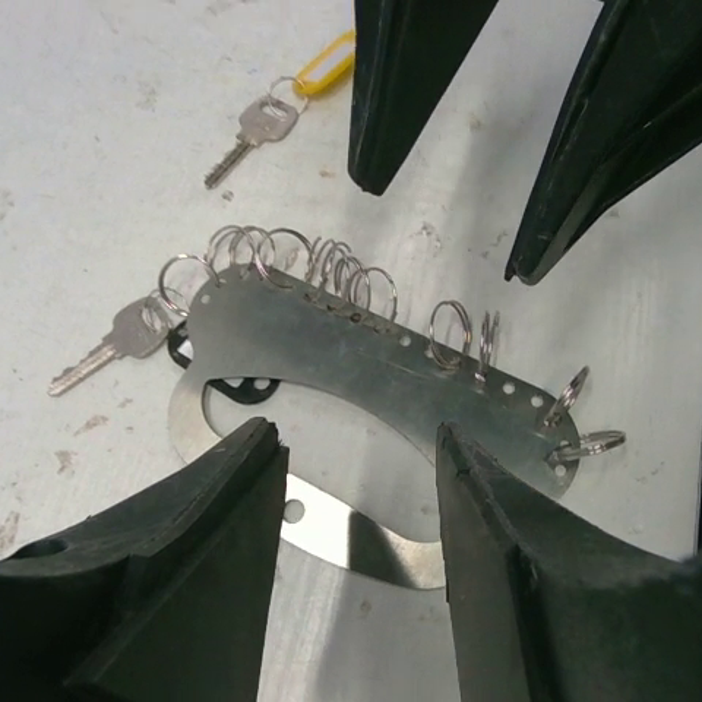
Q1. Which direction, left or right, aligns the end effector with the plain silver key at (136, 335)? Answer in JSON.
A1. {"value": "left"}

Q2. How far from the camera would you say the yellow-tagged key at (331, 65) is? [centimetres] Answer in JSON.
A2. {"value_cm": 29.0}

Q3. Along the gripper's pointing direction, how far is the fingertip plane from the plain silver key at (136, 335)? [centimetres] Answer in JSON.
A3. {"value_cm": 8.0}

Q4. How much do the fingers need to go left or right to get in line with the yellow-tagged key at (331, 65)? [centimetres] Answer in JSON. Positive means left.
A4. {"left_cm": 1.8}

